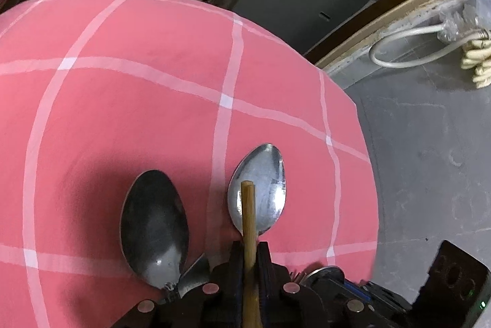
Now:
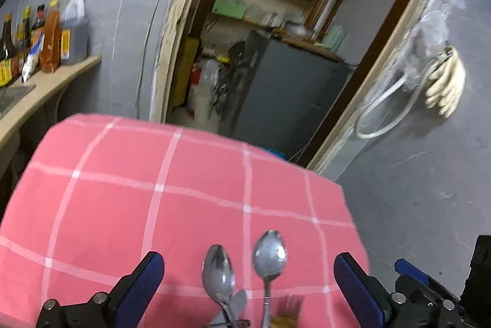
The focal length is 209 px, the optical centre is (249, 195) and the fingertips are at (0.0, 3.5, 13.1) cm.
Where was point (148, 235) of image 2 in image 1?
[34, 142]
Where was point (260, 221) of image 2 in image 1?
[247, 126]
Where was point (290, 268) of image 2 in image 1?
[287, 214]
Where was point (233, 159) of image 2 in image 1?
[215, 26]
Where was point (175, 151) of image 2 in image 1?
[116, 9]
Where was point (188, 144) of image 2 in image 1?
[144, 0]
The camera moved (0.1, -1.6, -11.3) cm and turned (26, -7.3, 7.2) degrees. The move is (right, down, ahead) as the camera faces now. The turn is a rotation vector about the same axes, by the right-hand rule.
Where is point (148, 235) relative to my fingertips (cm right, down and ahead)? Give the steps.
Same point in image 1: (34, 142)
Lens distortion: too large to triangulate
Estimated depth ~ 18.3 cm
Right of the camera ~ -9.8 cm
Down from the camera ~ 3.9 cm
From the fingertips = (right, down, depth) - fingertips = (-9.8, 3.9, 18.3) - (0.0, 3.5, 13.1) = (-9.8, 0.4, 5.2) cm
Between the fingers? no
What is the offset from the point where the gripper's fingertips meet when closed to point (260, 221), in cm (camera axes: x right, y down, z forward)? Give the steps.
Same point in image 1: (247, 126)
Lens distortion: small
Without the rotation = (247, 126) rotated by (-26, 7.3, -7.2) degrees = (271, 222)
Shift in x = 271 - 260 = 11 px
Pixels from centre = 271 - 249 = 22 px
Depth = (focal length * move right - pixels from centre * move ahead) / shift = (209 * 0.1 - 22 * (-11.3)) / 11 = (20.9 - (-248.6)) / 11 = 269.5 / 11 = 24.5 cm
Right of the camera = (x - centre x) * depth / focal length = (260 - 249) * 24.5 / 209 = 1.3 cm
Down from the camera = (y - centre y) * depth / focal length = (221 - 195) * 24.5 / 209 = 3.0 cm
From the fingertips = (right, down, depth) - fingertips = (1.3, 3.0, 24.5) - (0.0, 3.5, 13.1) = (1.3, -0.5, 11.4) cm
Between the fingers? no
